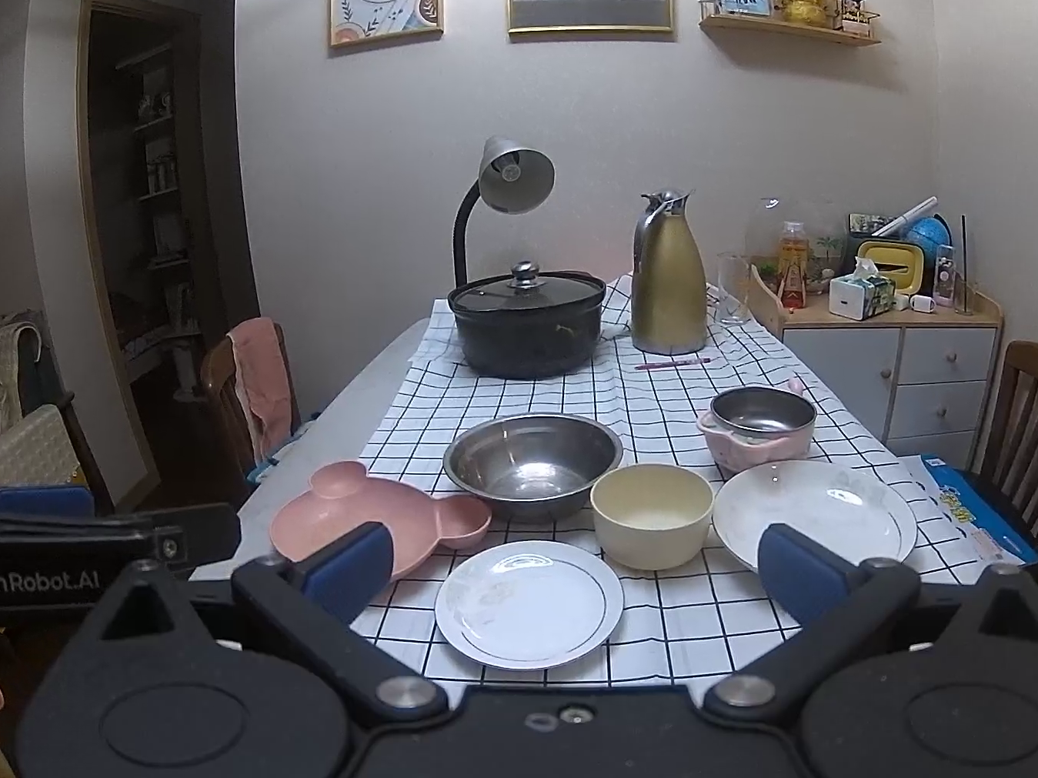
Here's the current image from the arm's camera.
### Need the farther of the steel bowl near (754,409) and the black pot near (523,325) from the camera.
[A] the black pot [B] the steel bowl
[A] the black pot

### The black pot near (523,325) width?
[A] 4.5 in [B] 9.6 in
[B] 9.6 in

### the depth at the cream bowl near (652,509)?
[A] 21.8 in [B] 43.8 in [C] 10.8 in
[A] 21.8 in

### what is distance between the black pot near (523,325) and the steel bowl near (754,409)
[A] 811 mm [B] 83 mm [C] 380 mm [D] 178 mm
[C] 380 mm

